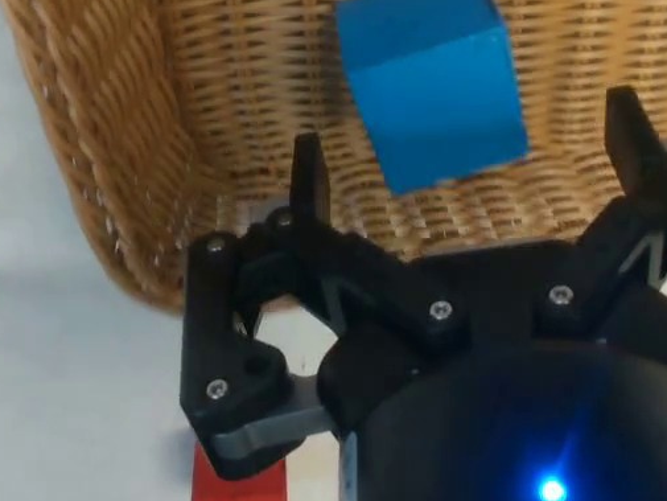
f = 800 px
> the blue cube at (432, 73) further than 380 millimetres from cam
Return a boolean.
false
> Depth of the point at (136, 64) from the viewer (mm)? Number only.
274
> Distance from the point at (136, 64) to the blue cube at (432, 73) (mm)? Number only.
103
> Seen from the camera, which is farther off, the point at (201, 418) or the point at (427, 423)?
point at (201, 418)
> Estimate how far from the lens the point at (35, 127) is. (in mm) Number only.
323
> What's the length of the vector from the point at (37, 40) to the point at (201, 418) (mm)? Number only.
137
